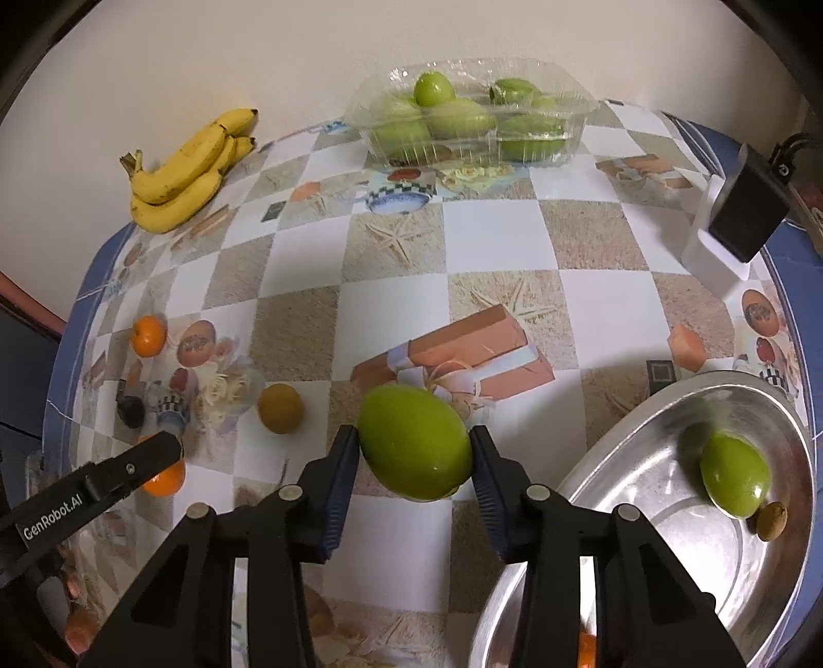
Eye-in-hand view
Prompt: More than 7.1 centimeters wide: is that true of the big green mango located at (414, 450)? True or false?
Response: False.

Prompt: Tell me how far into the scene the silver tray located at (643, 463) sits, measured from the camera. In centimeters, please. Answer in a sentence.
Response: The distance between the camera and the silver tray located at (643, 463) comes out to 11.7 centimeters.

